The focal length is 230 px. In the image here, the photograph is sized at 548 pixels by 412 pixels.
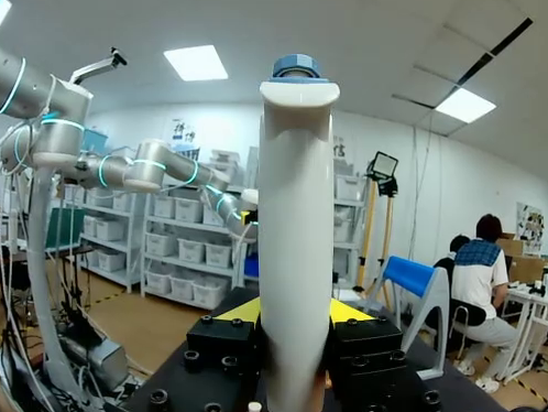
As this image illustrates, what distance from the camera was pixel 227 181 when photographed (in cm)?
110.9

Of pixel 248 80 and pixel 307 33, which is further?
pixel 248 80

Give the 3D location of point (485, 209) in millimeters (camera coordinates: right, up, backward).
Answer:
(3240, -18, -2471)

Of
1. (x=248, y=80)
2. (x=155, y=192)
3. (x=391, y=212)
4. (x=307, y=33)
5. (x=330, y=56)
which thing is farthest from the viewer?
(x=248, y=80)

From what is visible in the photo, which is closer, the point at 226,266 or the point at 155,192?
the point at 155,192

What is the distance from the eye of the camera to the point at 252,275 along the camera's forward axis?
85.06 inches

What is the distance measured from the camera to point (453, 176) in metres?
2.580

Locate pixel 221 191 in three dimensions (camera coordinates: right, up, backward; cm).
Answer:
(-24.6, 7.1, -107.5)

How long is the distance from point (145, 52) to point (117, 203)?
5.897ft

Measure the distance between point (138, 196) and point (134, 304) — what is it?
124.3 centimetres

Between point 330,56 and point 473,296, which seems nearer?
point 473,296

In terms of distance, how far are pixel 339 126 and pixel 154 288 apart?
9.789 feet

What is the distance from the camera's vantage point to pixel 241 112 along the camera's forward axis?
9.654 feet

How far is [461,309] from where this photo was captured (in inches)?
36.41

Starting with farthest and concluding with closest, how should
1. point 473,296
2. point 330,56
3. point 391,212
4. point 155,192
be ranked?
point 391,212 → point 330,56 → point 473,296 → point 155,192

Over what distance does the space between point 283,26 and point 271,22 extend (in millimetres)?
110

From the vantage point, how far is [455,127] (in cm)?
233.1

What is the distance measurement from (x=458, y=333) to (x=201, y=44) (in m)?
3.167

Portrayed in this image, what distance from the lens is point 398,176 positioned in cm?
266.1

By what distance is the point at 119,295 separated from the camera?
2131 millimetres

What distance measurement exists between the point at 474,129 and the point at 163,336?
4.321 meters

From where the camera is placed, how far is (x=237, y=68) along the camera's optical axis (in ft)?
7.297

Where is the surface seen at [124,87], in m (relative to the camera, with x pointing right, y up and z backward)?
(-2.203, 1.715, -2.538)
